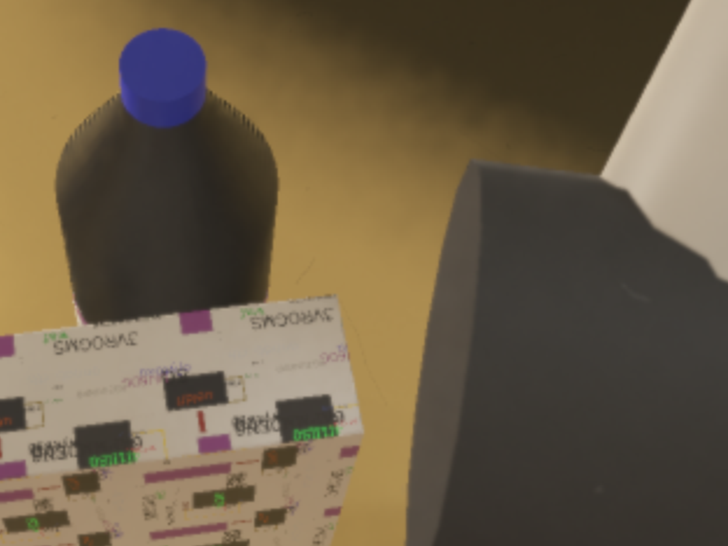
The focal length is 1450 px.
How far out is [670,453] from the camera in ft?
0.931

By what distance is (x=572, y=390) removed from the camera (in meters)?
0.283

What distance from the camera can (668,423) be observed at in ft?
0.932

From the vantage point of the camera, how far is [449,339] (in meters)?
0.321

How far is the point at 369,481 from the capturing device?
2.516ft

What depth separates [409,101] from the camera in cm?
87.8

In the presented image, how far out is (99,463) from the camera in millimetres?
488

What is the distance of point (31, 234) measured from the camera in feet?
2.666

